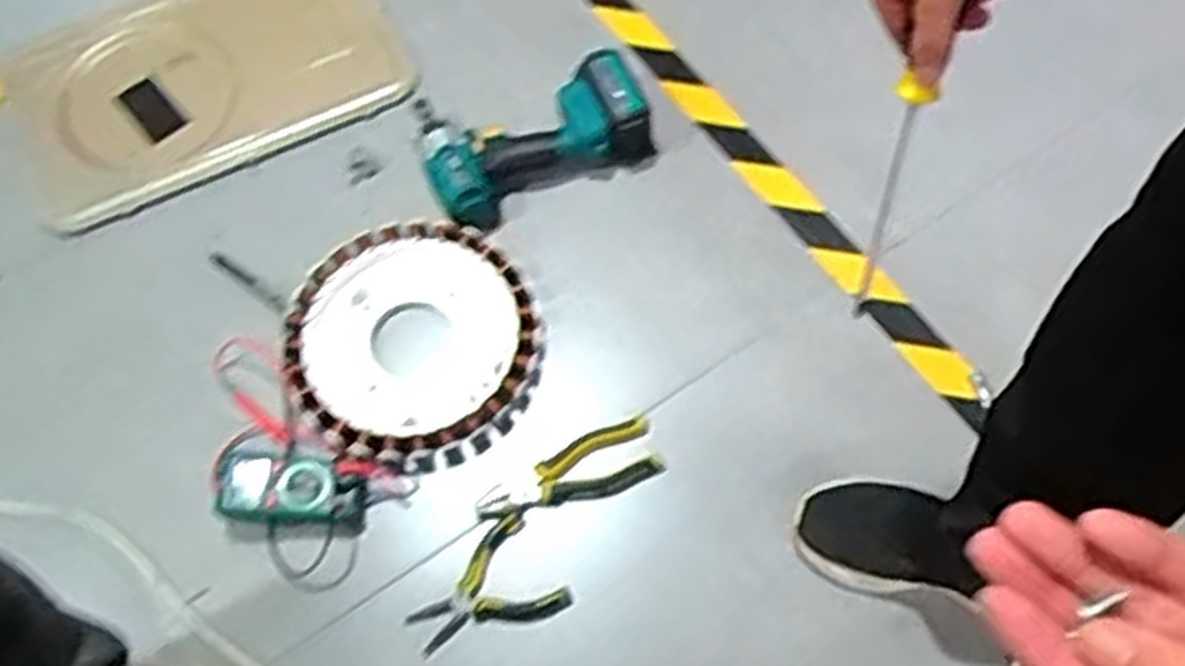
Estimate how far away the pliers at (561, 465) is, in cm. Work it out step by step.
Opposite edges: (477, 514), (655, 455)
Real span parallel to the image plane ≈ 19.2 cm
Span in pixels = √((655 - 477)² + (514 - 455)²) = 188 px
Focal length ≈ 1050 px
Depth = focal length × real span / span in pixels = 1050 × 19.2 / 188 = 107.2 cm
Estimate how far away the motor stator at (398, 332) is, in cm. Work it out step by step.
Opposite edges: (282, 347), (545, 347)
Real span parallel to the image plane ≈ 28.4 cm
Span in pixels = 545 - 282 = 263 px
Depth = focal length × real span / span in pixels = 1050 × 28.4 / 263 = 113.4 cm
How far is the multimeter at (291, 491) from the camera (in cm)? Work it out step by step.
Opposite edges: (218, 483), (364, 497)
Real span parallel to the image plane ≈ 14.7 cm
Span in pixels = √((364 - 218)² + (497 - 483)²) = 147 px
Depth = focal length × real span / span in pixels = 1050 × 14.7 / 147 = 105.0 cm
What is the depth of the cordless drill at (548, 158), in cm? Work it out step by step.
Opposite edges: (424, 173), (651, 107)
Real span parallel to the image plane ≈ 27.5 cm
Span in pixels = √((651 - 424)² + (173 - 107)²) = 236 px
Depth = focal length × real span / span in pixels = 1050 × 27.5 / 236 = 122.4 cm
